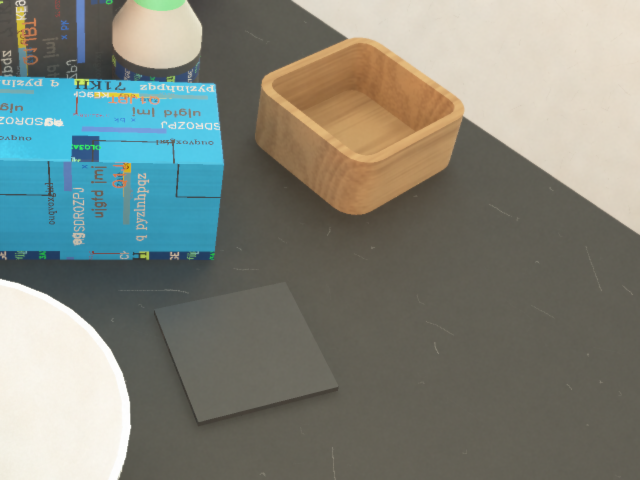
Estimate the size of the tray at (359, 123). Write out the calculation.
Physical size ≈ 11.0 cm
Edge pixels: (288, 65), (427, 178)
Size in pixels = sqrt((427 - 288)^2 + (178 - 65)^2) = 179 px
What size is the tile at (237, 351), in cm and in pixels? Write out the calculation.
Physical size ≈ 7.4 cm
Edge pixels: (175, 368), (311, 333)
Size in pixels = sqrt((311 - 175)^2 + (368 - 333)^2) = 140 px
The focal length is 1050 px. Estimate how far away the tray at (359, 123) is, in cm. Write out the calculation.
Distance from the camera = focal length * physical size / size in pixels = 1050 * 11.0 / 179 = 64.5 cm
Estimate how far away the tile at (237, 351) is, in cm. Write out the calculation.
Distance from the camera = focal length * physical size / size in pixels = 1050 * 7.4 / 140 = 55.5 cm
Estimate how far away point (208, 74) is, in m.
0.70
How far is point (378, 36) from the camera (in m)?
1.08
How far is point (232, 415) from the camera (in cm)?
50.8
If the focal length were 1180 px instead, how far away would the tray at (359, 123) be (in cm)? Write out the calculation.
Distance from the camera = focal length * physical size / size in pixels = 1180 * 11.0 / 179 = 72.5 cm
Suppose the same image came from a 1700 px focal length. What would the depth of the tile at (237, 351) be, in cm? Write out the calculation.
Distance from the camera = focal length * physical size / size in pixels = 1700 * 7.4 / 140 = 89.9 cm
